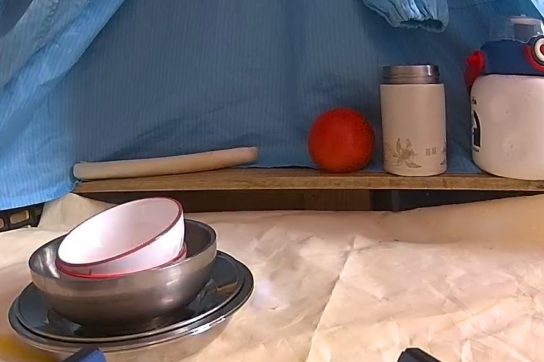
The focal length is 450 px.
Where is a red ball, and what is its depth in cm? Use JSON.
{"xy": [341, 139], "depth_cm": 44.0}
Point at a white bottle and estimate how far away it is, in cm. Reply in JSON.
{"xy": [524, 124], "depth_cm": 34.5}
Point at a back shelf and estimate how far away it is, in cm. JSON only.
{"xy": [338, 179], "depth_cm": 44.5}
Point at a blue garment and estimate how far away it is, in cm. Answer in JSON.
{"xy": [216, 2], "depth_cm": 50.0}
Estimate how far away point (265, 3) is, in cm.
48.5
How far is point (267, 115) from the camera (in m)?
0.536
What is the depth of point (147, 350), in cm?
23.5
